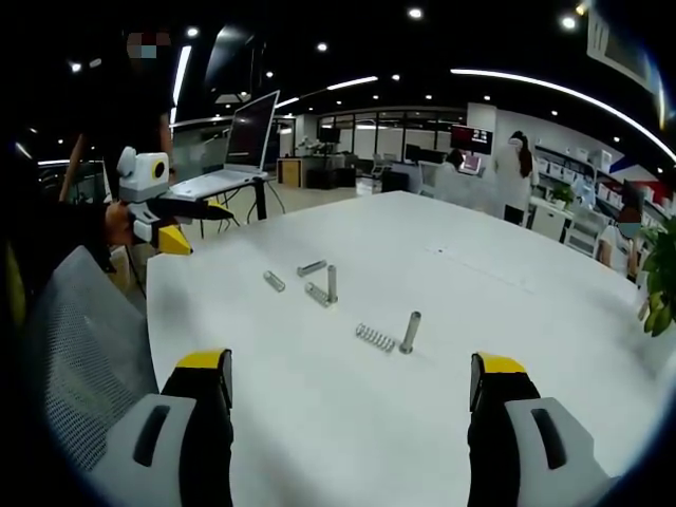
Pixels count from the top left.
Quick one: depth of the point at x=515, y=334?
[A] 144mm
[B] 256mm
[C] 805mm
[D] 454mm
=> [B] 256mm
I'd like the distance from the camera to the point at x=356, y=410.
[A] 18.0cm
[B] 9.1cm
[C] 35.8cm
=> [A] 18.0cm
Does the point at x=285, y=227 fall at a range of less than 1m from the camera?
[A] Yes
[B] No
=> [A] Yes
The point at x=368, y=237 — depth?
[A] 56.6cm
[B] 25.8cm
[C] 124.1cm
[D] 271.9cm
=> [A] 56.6cm
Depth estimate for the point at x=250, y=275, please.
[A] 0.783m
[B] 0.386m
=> [B] 0.386m
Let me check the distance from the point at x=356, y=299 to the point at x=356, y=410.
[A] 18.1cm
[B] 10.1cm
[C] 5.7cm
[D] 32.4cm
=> [A] 18.1cm
